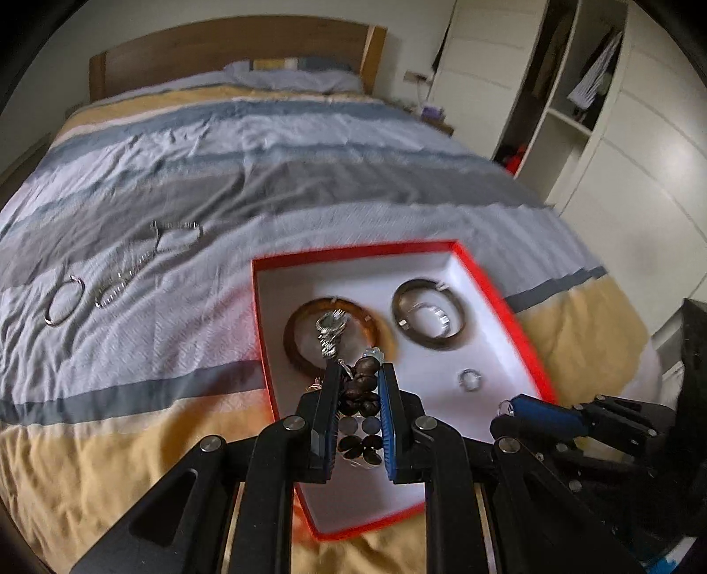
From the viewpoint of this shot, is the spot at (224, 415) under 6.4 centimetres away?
Nope.

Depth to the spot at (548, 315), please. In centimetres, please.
Seen from the camera, the spot at (548, 315) lies at a depth of 28.1 centimetres.

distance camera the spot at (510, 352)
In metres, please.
Relative to the camera, the spot at (510, 352) sits at a depth of 0.221 metres.

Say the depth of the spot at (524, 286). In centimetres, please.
Seen from the camera, the spot at (524, 286) lies at a depth of 30.5 centimetres.

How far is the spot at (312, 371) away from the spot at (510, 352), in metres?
distance from the spot at (312, 371) to the spot at (510, 352) is roughly 0.176 metres

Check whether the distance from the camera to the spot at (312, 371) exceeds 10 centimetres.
Yep.

